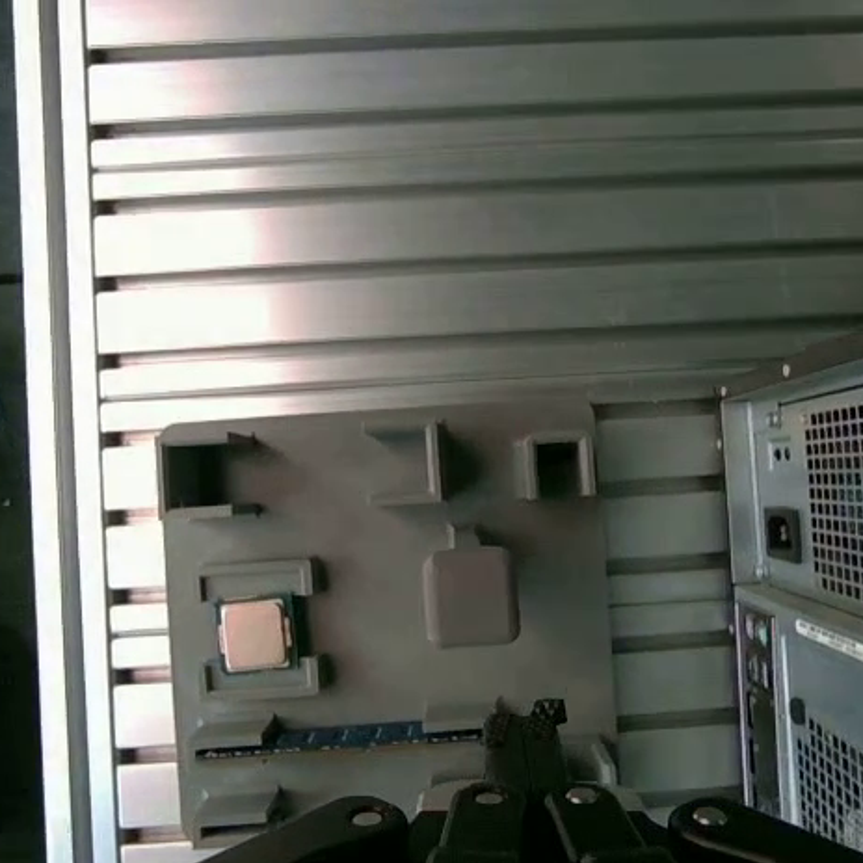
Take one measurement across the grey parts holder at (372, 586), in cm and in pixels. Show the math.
Physical size: about 21.7 cm
Edge pixels: (172, 635), (607, 607)
Apparent size = sqrt((607 - 172)^2 + (635 - 607)^2) = 436 px
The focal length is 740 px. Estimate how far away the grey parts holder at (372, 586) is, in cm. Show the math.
Depth = focal length * physical size / apparent size = 740 * 21.7 / 436 = 36.8 cm
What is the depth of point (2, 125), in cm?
124.1
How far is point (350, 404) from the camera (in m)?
0.38
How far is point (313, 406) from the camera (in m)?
0.38
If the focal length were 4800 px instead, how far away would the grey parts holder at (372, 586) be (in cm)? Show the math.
Depth = focal length * physical size / apparent size = 4800 * 21.7 / 436 = 238.9 cm
